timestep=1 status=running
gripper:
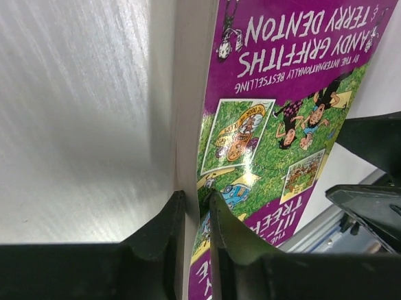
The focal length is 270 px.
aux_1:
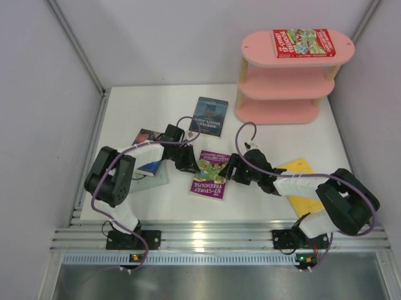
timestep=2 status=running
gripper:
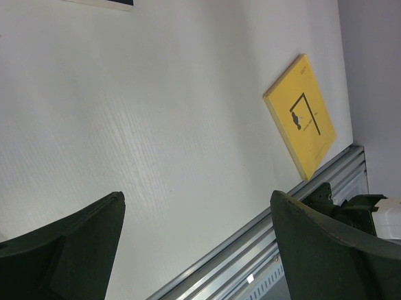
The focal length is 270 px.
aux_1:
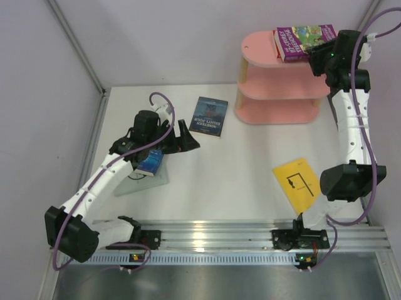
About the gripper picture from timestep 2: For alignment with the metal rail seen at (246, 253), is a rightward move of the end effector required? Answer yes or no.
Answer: yes
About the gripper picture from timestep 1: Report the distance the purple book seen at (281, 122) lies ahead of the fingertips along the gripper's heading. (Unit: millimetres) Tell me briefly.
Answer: The axial distance from the jaws to the purple book seen at (281, 122) is 29 millimeters.
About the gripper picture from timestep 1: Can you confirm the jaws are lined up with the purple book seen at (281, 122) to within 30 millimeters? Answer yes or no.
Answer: no
